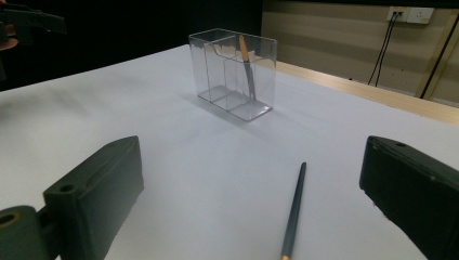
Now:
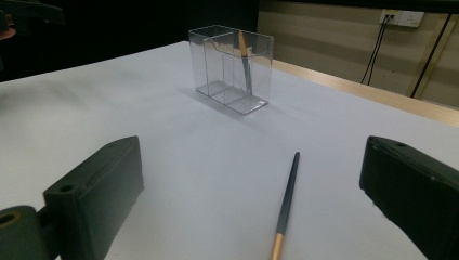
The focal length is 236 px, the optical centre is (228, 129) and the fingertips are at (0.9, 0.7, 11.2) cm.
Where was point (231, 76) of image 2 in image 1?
[233, 81]
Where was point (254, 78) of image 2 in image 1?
[258, 83]
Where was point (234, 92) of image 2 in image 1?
[237, 98]
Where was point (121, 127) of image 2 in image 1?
[122, 134]
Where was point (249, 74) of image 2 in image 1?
[252, 79]
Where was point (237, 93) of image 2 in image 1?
[240, 99]
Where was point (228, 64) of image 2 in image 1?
[230, 69]
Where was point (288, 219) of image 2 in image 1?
[297, 221]
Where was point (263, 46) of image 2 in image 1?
[266, 49]
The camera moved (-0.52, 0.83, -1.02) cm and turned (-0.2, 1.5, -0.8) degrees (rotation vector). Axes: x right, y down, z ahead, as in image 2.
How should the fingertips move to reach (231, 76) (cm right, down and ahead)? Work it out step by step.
In image 1: (233, 81)
Lens distortion: small
Corrected for the turn = (233, 81) rotated by (0.2, -1.5, 0.8) degrees = (227, 80)
Disparity in x = 227 - 231 = -4 px, too small to triangulate
Depth: about 32.6 cm
Right of the camera = (x - centre x) * depth / focal length = (231 - 228) * 32.6 / 236 = 0.4 cm
Down from the camera = (y - centre y) * depth / focal length = (76 - 129) * 32.6 / 236 = -7.3 cm
From the fingertips = (right, down, depth) - fingertips = (0.4, -7.3, 32.6) - (0.9, 0.7, 11.2) = (-0.5, -8.0, 21.4) cm
Is that point where the fingertips would close? no
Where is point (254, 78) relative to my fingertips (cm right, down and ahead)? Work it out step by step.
In image 1: (258, 83)
Lens distortion: small
Corrected for the turn = (258, 83) rotated by (0.2, -1.5, 0.8) degrees = (252, 83)
Disparity in y = 83 - 78 = 5 px, too small to triangulate
Depth: about 32.3 cm
Right of the camera = (x - centre x) * depth / focal length = (254 - 228) * 32.3 / 236 = 3.6 cm
Down from the camera = (y - centre y) * depth / focal length = (78 - 129) * 32.3 / 236 = -7.0 cm
From the fingertips = (right, down, depth) - fingertips = (3.6, -7.0, 32.3) - (0.9, 0.7, 11.2) = (2.7, -7.7, 21.1) cm
Is that point where the fingertips would close? no
